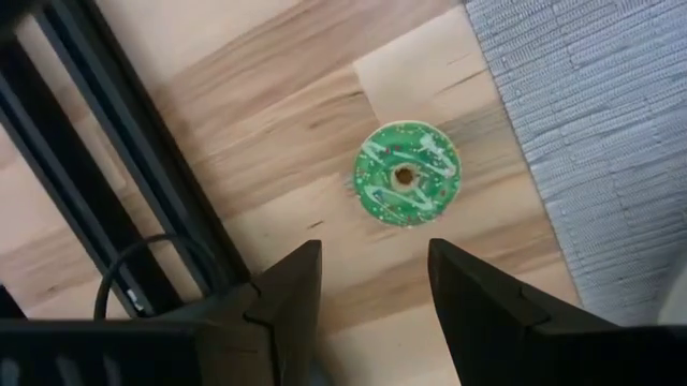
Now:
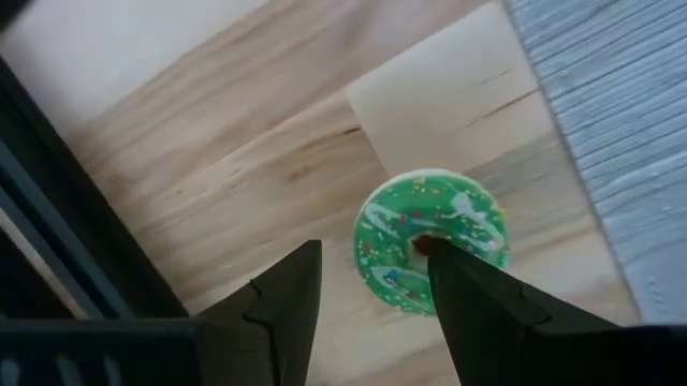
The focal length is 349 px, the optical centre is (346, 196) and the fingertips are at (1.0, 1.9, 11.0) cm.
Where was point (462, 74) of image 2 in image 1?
[435, 56]
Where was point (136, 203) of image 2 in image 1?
[196, 142]
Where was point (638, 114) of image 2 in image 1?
[552, 90]
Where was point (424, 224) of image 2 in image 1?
[402, 156]
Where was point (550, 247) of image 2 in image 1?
[493, 184]
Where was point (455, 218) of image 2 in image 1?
[422, 151]
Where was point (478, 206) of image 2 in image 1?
[439, 144]
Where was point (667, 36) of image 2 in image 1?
[573, 36]
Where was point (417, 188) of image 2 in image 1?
[398, 130]
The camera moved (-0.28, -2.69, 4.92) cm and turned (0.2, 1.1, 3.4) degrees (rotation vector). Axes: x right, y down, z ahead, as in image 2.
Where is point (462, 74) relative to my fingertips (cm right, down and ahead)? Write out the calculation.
Same point in image 1: (435, 56)
Lens distortion: small
Without the rotation = (435, 56) rotated by (-0.2, -1.1, -3.4) degrees = (419, 53)
Parallax in x = 419 - 462 = -43 px
Pixels from centre = 419 - 346 = 73 px
Depth = (focal length * move right - pixels from centre * move ahead) / parallax = (349 * (-0.28) - 73 * 4.92) / (-43) = (-97.72 - 359.16) / (-43) = -456.88 / (-43) = 10.6 cm
Right of the camera = (x - centre x) * depth / focal length = (462 - 346) * 10.6 / 349 = 3.5 cm
Down from the camera = (y - centre y) * depth / focal length = (74 - 196) * 10.6 / 349 = -3.7 cm
Offset = (right, down, depth) - fingertips = (3.5, -3.7, 10.6) - (1.0, 1.9, 11.0) = (2.5, -5.6, -0.4) cm
Between the fingers? no
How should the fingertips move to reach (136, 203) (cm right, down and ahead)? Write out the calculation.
Same point in image 1: (196, 142)
Lens distortion: small
Without the rotation = (196, 142) rotated by (-0.2, -1.1, -3.4) degrees = (185, 152)
Parallax in y = 152 - 203 = -51 px
Pixels from centre = 152 - 196 = -44 px
Depth = (focal length * move down - pixels from centre * move ahead) / parallax = (349 * (-2.69) - (-44) * 4.92) / (-51) = (-938.81 - (-216.48)) / (-51) = -722.33 / (-51) = 14.2 cm
Right of the camera = (x - centre x) * depth / focal length = (136 - 346) * 14.2 / 349 = -8.5 cm
Down from the camera = (y - centre y) * depth / focal length = (203 - 196) * 14.2 / 349 = 0.3 cm
Offset = (right, down, depth) - fingertips = (-8.5, 0.3, 14.2) - (1.0, 1.9, 11.0) = (-9.5, -1.6, 3.2) cm
Between the fingers? no
